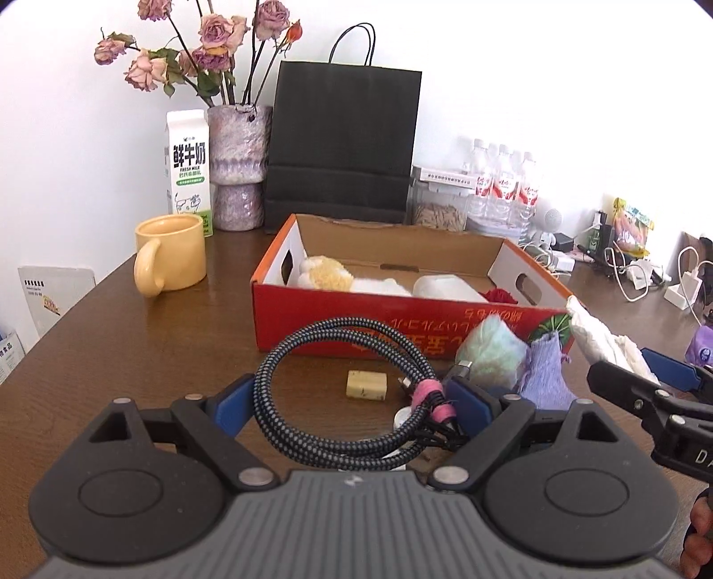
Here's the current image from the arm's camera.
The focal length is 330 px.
Who is nearer to the camera, the lilac knitted cloth or the yellow ceramic mug?
Answer: The lilac knitted cloth.
The crumpled white paper towel and the open red-and-orange cardboard box: which is further from the camera?
Answer: The open red-and-orange cardboard box.
is the small yellowish rectangular soap bar thinner than 0.02 m across
True or false?
Answer: False.
From the pale green fluffy ball seen at (493,356), how far is the small yellowish rectangular soap bar seen at (366,383)?
Answer: 0.099 m.
